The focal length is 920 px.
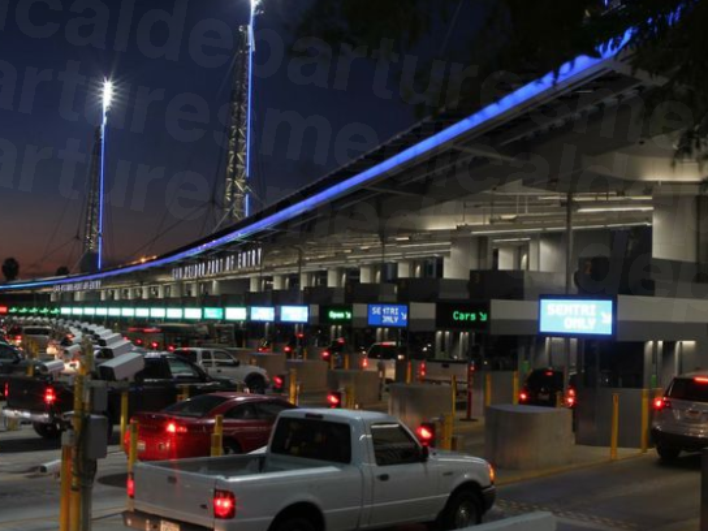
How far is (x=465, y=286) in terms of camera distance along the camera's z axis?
3425cm

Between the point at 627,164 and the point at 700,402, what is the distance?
33.6 feet

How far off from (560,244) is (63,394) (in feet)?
92.0

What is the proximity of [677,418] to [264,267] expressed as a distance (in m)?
60.1

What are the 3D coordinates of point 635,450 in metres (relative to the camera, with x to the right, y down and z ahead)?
(5.61, 3.70, 18.58)

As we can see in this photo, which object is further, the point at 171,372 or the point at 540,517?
the point at 171,372

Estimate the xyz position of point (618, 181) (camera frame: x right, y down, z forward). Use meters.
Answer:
(7.44, -2.36, 26.17)

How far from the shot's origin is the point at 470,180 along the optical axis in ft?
92.0

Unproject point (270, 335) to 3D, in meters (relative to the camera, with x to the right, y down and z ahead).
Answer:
(-5.39, 4.47, 58.52)

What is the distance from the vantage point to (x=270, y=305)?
46.5 metres

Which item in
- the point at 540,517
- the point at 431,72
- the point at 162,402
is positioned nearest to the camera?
the point at 431,72

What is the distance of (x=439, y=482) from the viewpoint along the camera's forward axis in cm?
1053

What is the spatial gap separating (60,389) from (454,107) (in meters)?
13.6

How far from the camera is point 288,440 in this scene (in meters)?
10.4

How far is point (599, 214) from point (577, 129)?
50.0 feet

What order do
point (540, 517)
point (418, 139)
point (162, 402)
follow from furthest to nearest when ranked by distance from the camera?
point (418, 139) > point (162, 402) > point (540, 517)

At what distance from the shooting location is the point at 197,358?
3080cm

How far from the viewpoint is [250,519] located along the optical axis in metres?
8.38

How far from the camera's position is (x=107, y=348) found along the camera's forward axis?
85.3ft

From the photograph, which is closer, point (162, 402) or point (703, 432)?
point (703, 432)

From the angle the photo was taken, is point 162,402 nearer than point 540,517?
No

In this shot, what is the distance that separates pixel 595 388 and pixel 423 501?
9.87 m

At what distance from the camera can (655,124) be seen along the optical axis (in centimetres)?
1829
